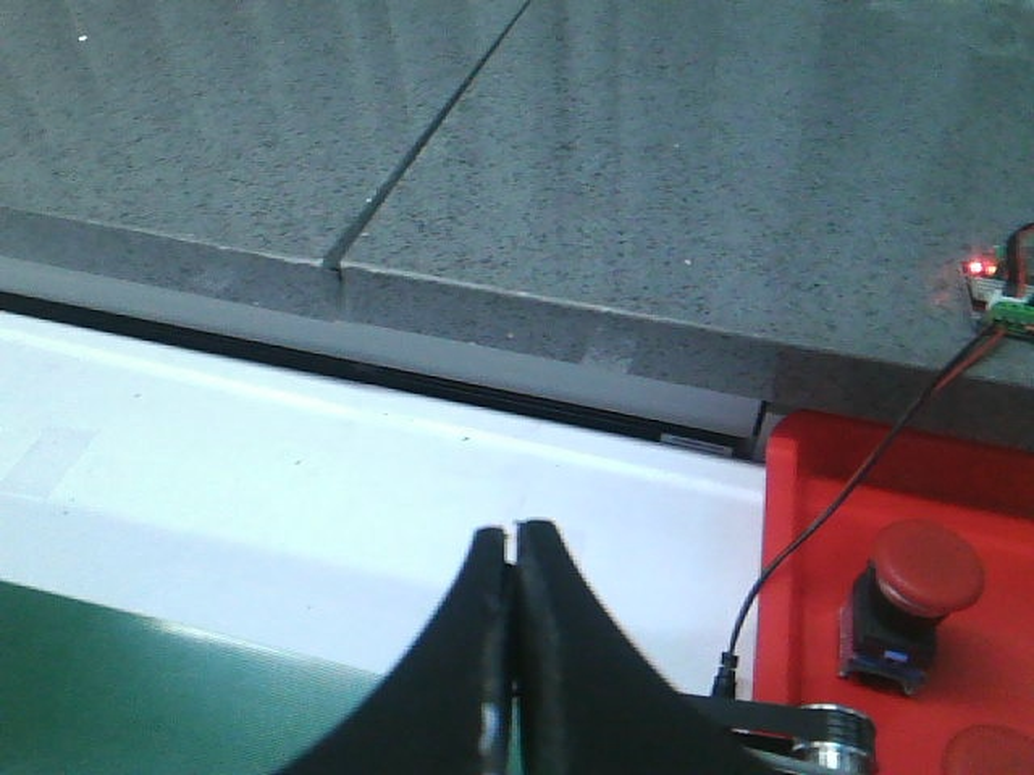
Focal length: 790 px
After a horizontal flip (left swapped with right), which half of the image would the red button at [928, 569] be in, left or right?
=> Left
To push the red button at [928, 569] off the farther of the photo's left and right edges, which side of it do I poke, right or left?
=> Right
